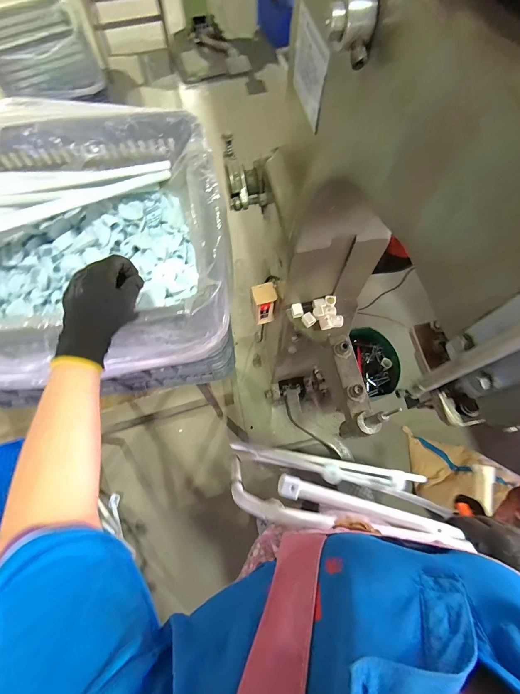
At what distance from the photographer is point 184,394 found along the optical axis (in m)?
1.549

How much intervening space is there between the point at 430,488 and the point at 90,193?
141.7 cm

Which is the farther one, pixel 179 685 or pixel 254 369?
pixel 254 369

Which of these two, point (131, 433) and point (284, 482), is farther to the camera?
point (131, 433)

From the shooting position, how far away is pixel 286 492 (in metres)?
0.371

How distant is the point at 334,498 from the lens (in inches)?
15.00

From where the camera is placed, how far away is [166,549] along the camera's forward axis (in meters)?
1.241

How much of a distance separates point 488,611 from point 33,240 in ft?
2.757

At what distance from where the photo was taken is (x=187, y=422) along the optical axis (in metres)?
1.415

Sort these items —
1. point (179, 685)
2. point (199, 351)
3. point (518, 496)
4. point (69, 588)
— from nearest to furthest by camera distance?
1. point (179, 685)
2. point (69, 588)
3. point (199, 351)
4. point (518, 496)

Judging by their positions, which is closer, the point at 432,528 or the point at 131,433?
the point at 432,528

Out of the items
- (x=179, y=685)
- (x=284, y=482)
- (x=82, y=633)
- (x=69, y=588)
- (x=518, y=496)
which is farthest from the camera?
(x=518, y=496)

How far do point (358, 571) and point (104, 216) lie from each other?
2.319 feet

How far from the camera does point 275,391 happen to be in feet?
4.187

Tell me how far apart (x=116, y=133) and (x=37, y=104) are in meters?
0.148

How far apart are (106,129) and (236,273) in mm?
1229

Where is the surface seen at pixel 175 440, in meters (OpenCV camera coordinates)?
(-0.375, 0.416, 1.389)

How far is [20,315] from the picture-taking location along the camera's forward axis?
604 mm

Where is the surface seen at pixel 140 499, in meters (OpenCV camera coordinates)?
(-0.512, 0.652, 1.330)

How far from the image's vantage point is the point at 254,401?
1383mm

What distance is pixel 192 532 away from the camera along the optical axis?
49.17 inches

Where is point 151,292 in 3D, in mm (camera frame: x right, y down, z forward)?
(-201, -101, 578)

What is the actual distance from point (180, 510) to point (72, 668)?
4.035 feet
